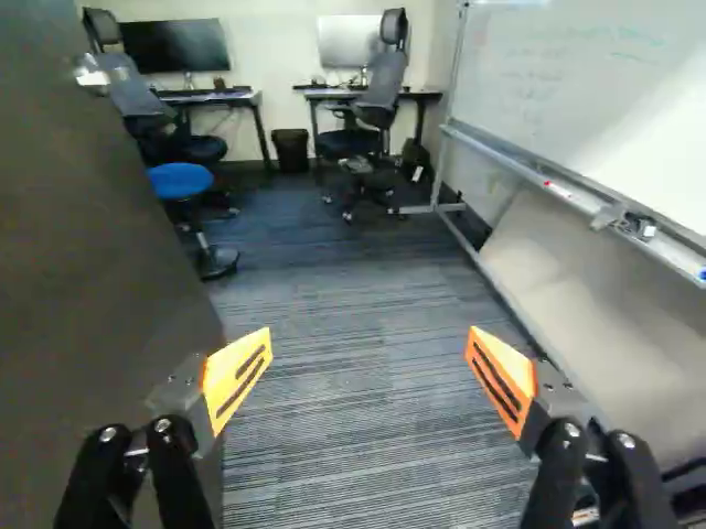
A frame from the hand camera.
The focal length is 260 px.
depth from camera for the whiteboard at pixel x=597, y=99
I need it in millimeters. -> 751 millimeters
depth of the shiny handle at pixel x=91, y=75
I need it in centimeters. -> 52.9 centimeters
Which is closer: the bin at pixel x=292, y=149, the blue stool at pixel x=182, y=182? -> The blue stool
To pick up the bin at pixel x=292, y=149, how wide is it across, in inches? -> 12.4 inches
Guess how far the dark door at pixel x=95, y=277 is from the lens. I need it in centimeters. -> 44.2 centimeters
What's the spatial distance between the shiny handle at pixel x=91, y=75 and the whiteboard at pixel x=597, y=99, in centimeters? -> 129.6 centimeters
